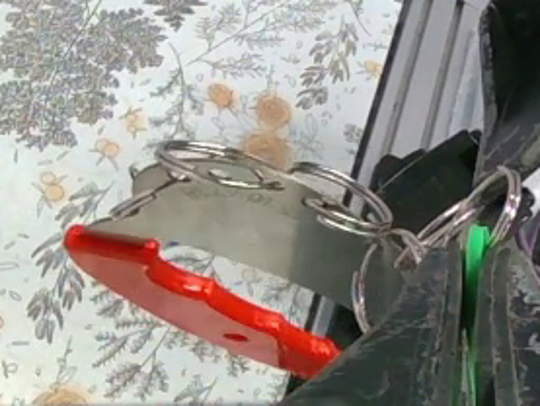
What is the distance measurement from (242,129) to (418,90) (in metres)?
0.16

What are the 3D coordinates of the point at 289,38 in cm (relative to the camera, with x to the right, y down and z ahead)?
(1.7, -13.2, 68.8)

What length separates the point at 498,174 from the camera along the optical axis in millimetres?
160

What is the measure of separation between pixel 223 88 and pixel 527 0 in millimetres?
444

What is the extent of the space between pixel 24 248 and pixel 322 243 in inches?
14.89

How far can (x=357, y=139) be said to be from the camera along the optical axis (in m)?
0.66

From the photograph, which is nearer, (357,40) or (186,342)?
(186,342)

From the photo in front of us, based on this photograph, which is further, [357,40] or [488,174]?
[357,40]

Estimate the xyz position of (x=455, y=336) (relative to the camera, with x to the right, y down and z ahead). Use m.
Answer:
(0.022, 0.016, 0.101)

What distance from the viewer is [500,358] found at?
0.298 ft

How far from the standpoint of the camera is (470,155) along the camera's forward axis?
0.47 m

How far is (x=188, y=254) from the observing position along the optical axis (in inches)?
22.49

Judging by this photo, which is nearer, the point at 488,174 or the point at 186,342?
the point at 488,174

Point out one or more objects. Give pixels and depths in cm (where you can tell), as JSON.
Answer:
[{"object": "red strap", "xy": [190, 291]}, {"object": "keys", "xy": [238, 235], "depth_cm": 20.4}, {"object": "keyring", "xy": [332, 209]}]

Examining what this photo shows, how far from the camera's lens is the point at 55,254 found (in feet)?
1.80

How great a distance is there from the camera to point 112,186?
0.58m

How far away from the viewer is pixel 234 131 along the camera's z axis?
0.63m

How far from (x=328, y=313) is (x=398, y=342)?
466 millimetres
